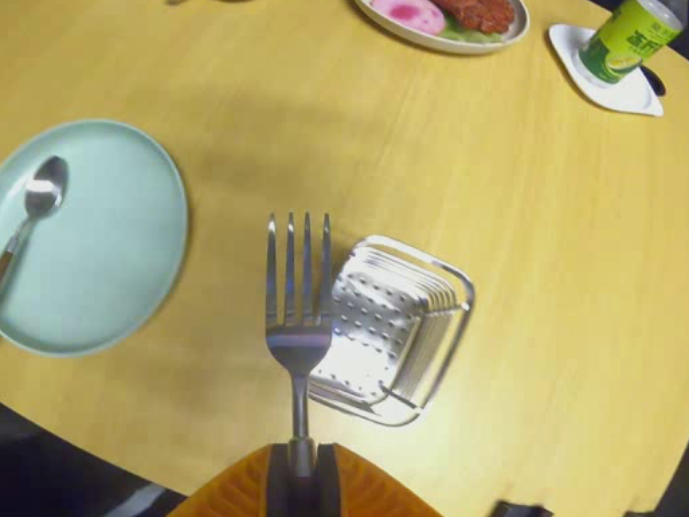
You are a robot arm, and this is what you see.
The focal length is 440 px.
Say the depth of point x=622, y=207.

36.7cm

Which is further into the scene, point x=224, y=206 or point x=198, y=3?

point x=198, y=3

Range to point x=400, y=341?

31.5cm

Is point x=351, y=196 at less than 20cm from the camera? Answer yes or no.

no

